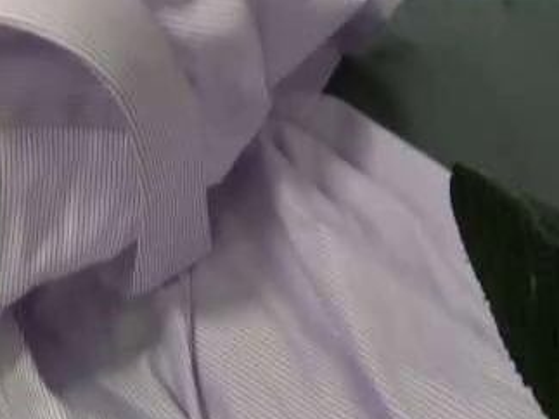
### Need depth of the spot at pixel x=168, y=255 from the camera.
a. 0.555 meters
b. 0.133 meters
c. 0.065 meters
d. 0.271 meters
d

### Which is at a greater distance from the camera, the spot at pixel x=168, y=71 or the spot at pixel x=442, y=231?
a. the spot at pixel x=168, y=71
b. the spot at pixel x=442, y=231
b

### Is the spot at pixel x=210, y=265 nearer to the point the photo was taken from than the spot at pixel x=206, y=77?
a. Yes
b. No
b

### Tell me the distance from the viewpoint to the spot at pixel x=35, y=244.
a. 0.418 meters
b. 0.238 meters
b

### Please report the distance between the lens and the spot at pixel x=28, y=272.
a. 0.404 meters
b. 0.240 meters
b

